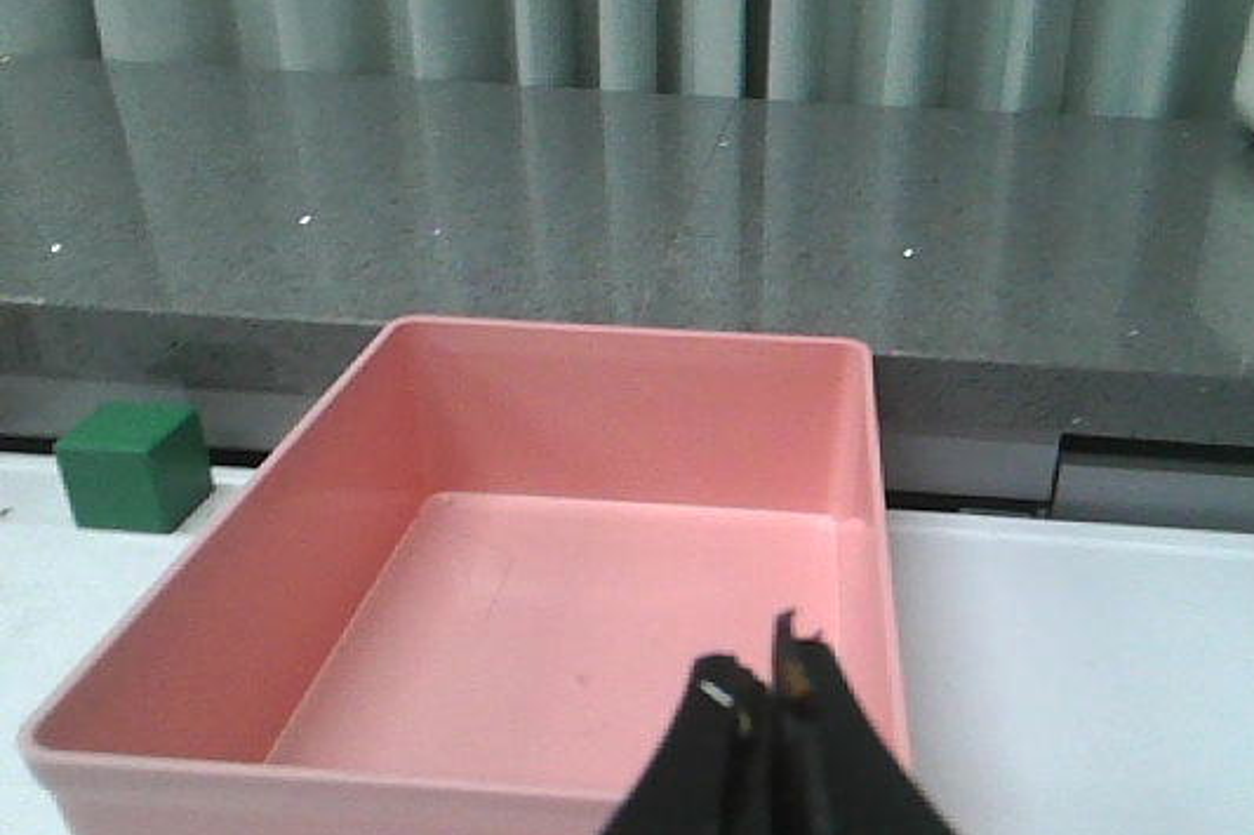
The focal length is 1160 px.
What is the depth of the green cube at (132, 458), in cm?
60.3
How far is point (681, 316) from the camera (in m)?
0.626
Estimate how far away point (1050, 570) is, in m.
0.585
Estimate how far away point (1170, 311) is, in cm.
65.9
